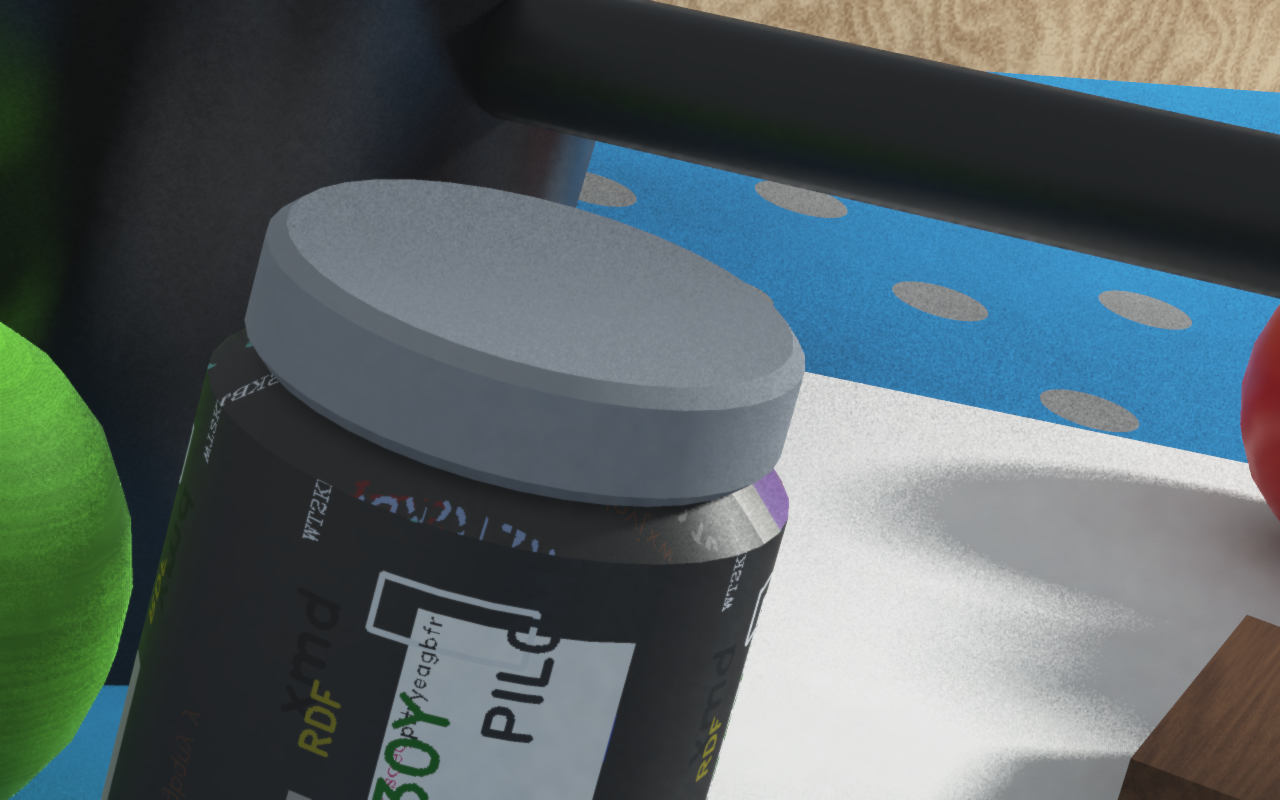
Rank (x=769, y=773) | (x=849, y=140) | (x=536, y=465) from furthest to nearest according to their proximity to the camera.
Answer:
(x=769, y=773)
(x=849, y=140)
(x=536, y=465)

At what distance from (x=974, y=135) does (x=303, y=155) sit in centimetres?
10.1

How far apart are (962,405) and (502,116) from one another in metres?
0.246

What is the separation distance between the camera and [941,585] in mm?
977

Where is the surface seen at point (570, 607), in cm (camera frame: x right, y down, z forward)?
(-0.8, 2.4, 64.2)

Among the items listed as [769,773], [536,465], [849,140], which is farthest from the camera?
[769,773]

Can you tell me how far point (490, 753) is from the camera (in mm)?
647

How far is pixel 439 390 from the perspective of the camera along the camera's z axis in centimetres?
63.6

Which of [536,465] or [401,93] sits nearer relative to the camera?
[536,465]

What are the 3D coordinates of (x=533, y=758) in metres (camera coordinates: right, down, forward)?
(-0.012, 0.041, 0.649)

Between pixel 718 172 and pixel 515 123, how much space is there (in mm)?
321

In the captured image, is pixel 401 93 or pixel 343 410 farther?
pixel 401 93

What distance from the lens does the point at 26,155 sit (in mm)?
807

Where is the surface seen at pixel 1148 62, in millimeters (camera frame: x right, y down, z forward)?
(128, -85, 1426)

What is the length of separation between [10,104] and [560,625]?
0.192m

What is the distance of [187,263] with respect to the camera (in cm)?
82.1

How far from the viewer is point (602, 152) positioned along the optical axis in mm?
1162

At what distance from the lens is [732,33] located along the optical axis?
817 mm

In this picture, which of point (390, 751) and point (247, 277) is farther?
point (247, 277)

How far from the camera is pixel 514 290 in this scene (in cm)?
65.9

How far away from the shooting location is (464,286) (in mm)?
655

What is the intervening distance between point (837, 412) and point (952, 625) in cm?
9.6

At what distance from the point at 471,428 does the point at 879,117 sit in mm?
175
